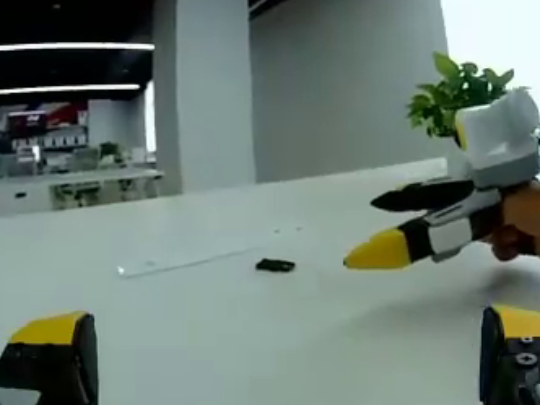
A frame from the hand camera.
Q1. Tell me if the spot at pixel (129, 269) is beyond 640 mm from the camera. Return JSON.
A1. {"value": false}

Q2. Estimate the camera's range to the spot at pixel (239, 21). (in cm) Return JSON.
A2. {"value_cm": 274.1}

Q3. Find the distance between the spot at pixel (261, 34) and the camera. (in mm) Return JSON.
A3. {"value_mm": 3670}

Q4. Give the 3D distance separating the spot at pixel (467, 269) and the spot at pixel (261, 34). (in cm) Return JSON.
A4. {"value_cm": 392.1}

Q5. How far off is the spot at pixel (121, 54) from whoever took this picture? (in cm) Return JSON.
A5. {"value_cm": 467.2}

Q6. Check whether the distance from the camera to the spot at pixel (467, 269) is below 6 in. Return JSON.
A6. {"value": false}

